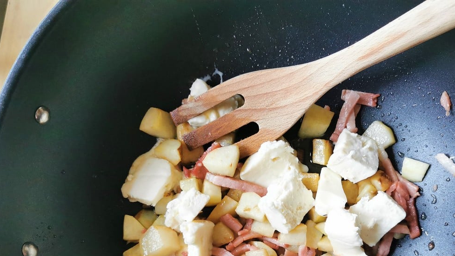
dist the white cheese cube @ 270,163 to the cooked bacon strip @ 235,184, in cm? Just the number.
Answer: 2.6
